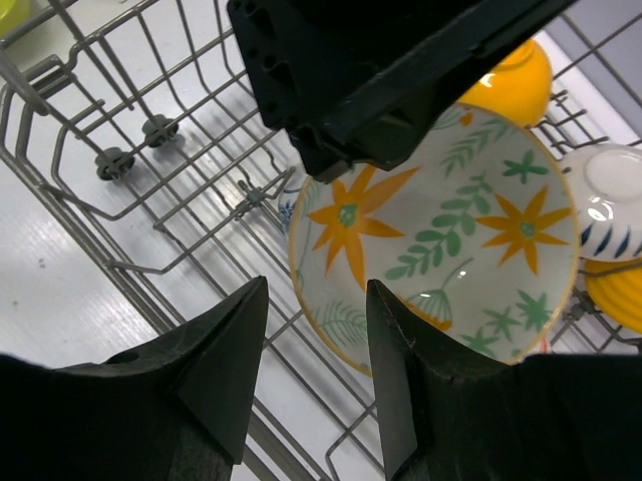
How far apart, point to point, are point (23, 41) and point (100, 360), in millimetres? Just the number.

317

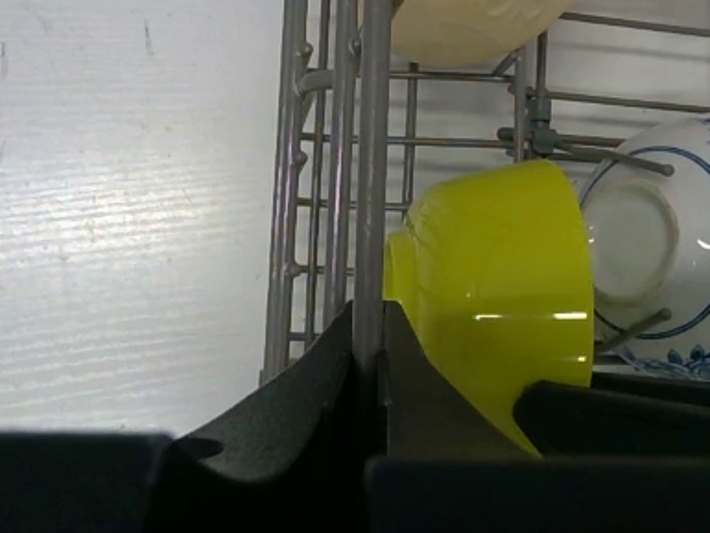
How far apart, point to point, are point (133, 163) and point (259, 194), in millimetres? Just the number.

59

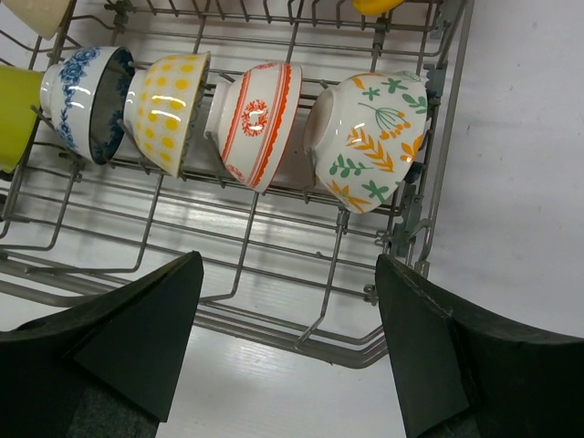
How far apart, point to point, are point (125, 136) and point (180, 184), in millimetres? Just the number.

94

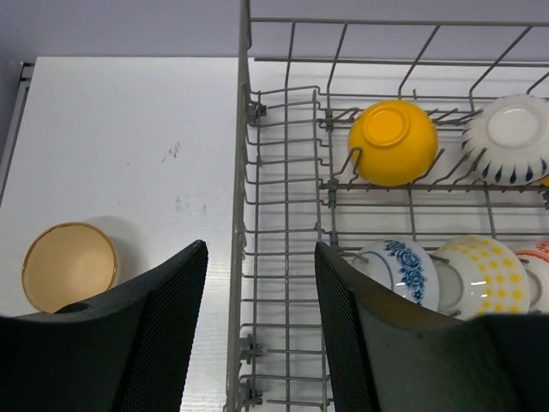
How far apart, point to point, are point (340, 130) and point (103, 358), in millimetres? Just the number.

473

